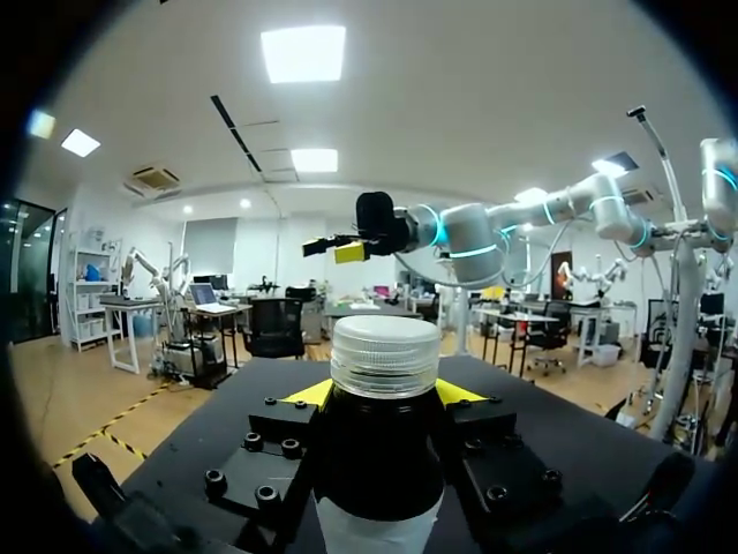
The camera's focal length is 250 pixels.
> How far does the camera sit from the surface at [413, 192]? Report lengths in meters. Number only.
3.352
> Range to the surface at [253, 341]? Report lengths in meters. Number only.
1.648
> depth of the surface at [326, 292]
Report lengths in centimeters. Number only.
408.8
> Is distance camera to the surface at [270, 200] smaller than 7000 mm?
yes
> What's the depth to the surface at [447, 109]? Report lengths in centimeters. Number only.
156.2
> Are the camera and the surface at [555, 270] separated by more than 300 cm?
yes
